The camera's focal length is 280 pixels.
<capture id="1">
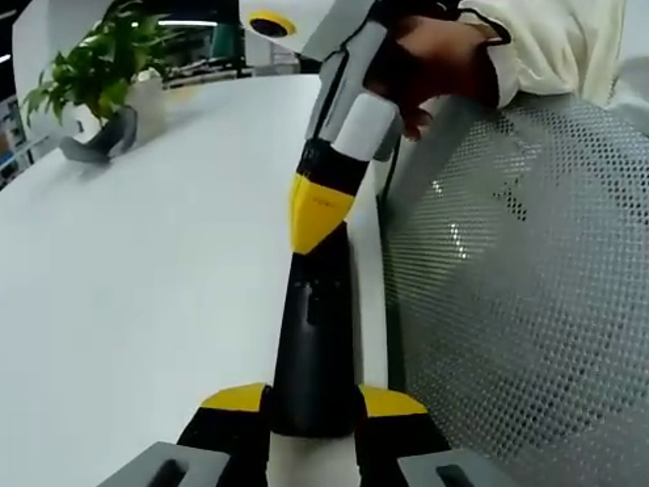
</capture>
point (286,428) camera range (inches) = 3.9
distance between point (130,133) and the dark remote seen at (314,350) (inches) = 19.9
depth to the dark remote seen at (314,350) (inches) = 4.8
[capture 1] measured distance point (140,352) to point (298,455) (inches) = 4.3
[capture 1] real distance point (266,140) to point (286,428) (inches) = 14.5
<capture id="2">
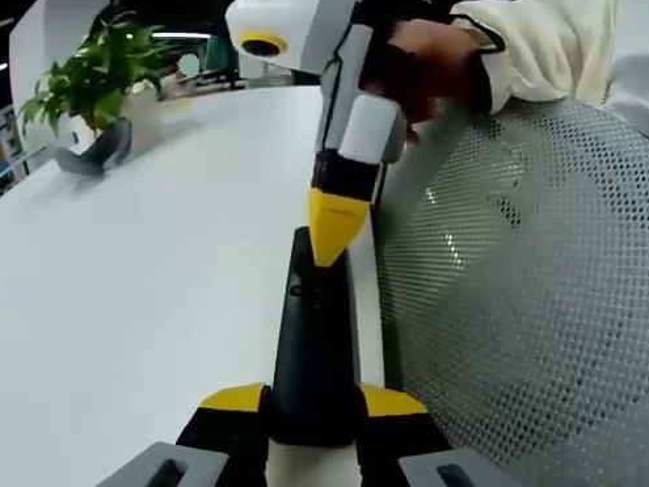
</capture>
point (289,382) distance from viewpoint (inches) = 4.0
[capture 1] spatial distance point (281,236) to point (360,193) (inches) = 3.6
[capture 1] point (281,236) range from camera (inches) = 8.4
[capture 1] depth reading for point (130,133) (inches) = 15.2
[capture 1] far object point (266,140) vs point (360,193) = point (266,140)
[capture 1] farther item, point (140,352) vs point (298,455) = point (140,352)
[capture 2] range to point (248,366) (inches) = 5.2
